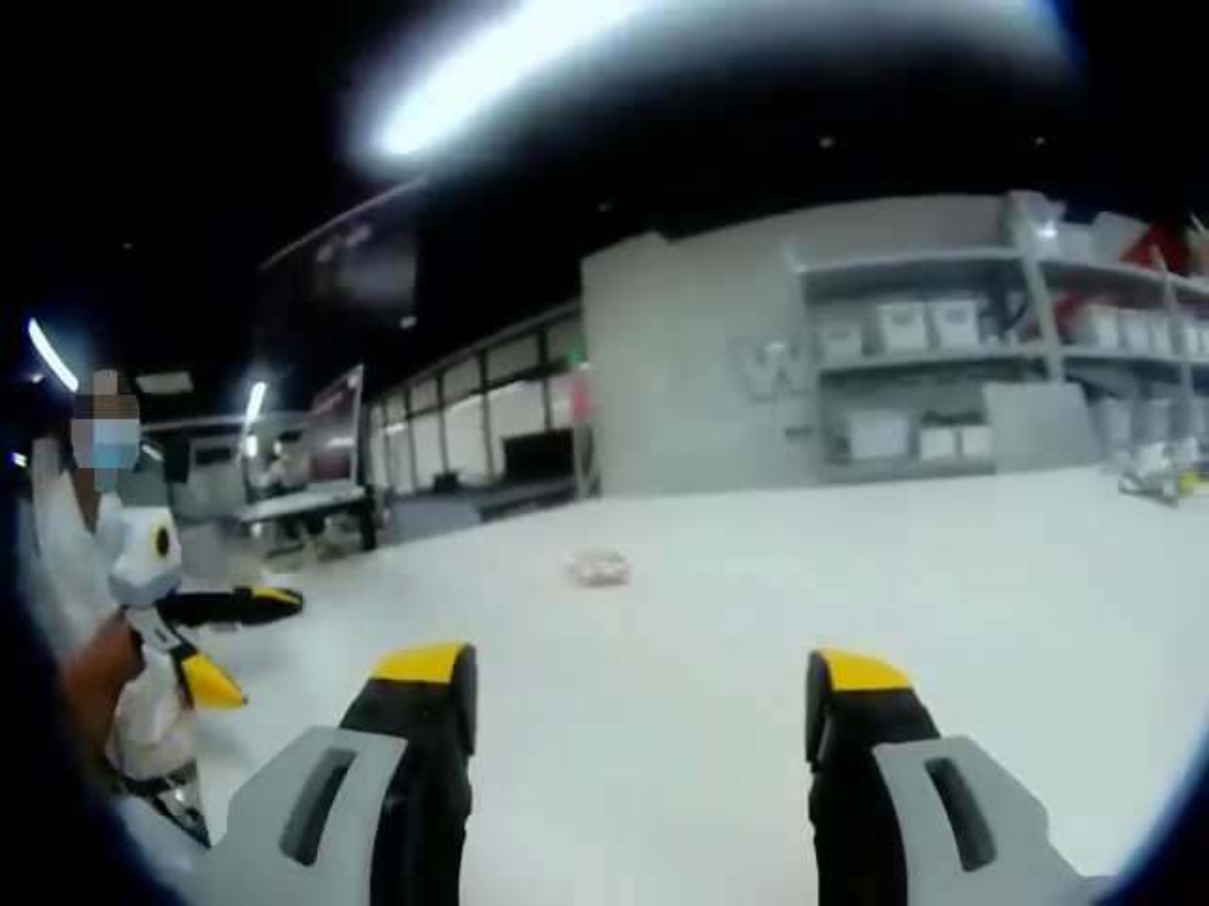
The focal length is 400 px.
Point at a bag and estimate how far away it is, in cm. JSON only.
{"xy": [595, 567], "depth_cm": 45.8}
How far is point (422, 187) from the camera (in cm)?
58.6
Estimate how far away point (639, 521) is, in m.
0.849
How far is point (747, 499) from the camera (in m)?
1.008
